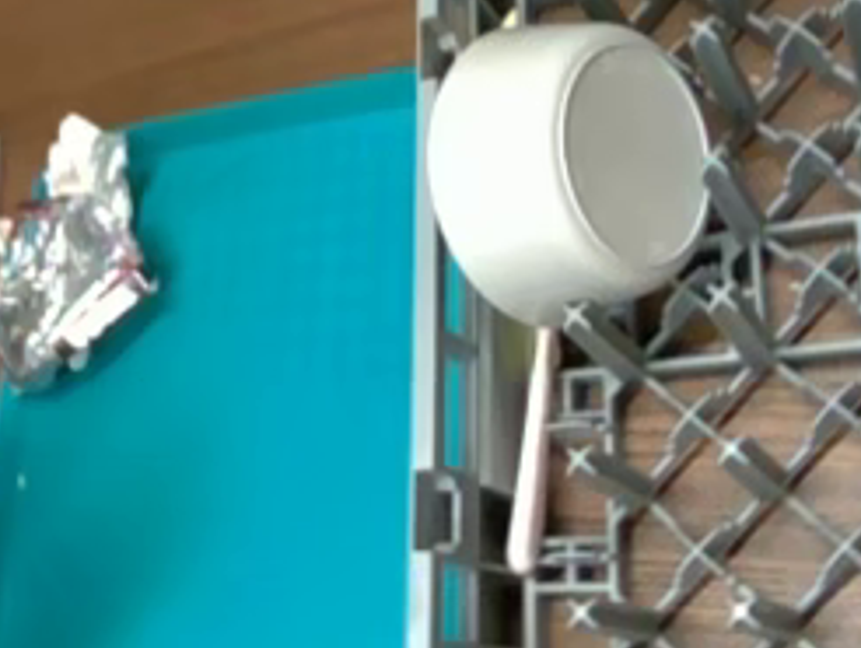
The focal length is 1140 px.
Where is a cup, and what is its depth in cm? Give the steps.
Pixel: (565, 162)
Edge pixels: (567, 26), (567, 302)
Size in pixels = 302 - 26 = 276 px
True size: about 10.1 cm
Distance from the camera = focal length * true size / size in pixels = 1140 * 10.1 / 276 = 41.7 cm
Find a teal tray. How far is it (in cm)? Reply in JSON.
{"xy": [183, 600], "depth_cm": 57.2}
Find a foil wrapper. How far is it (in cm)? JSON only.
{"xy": [75, 285], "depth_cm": 61.3}
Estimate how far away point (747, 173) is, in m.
0.488
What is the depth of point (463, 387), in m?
0.452
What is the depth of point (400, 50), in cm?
60.5
